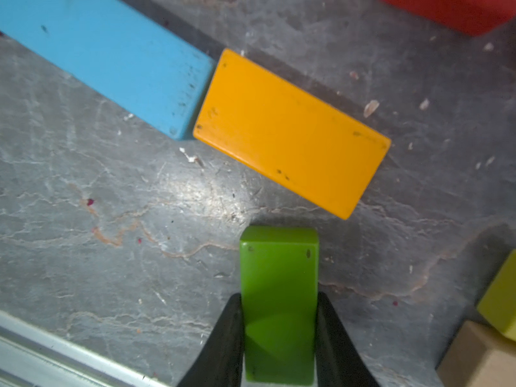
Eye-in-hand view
The separation between the fingertips and the red block near 471,16 measures 0.12 metres.
The fingertips would draw level with the light blue block near 95,38 after a forward move of 0.02 metres.
For the TCP to aim directly at the orange block near 263,121, the required in-plane correction is 0.01 metres to the left and 0.07 metres up.
